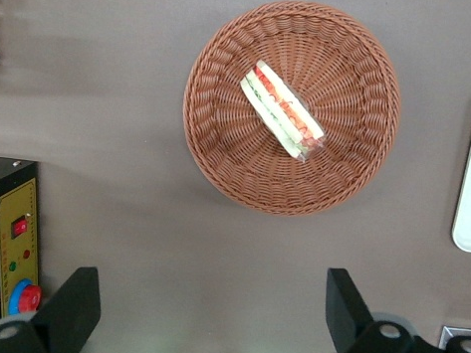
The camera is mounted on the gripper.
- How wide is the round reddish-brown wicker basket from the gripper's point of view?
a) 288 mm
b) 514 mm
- a)
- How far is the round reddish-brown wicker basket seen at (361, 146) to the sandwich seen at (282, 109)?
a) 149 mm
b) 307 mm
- a)
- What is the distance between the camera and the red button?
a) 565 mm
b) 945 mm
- a)
